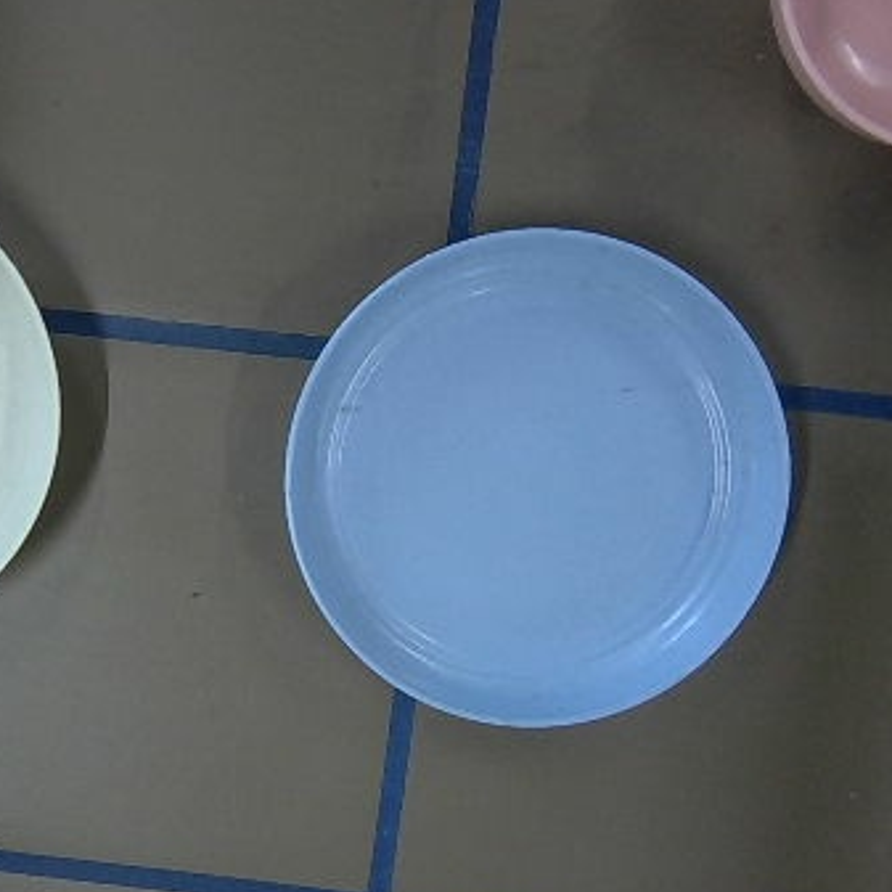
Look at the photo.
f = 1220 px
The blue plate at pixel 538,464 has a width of 202mm.
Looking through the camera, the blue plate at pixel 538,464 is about 511mm away.
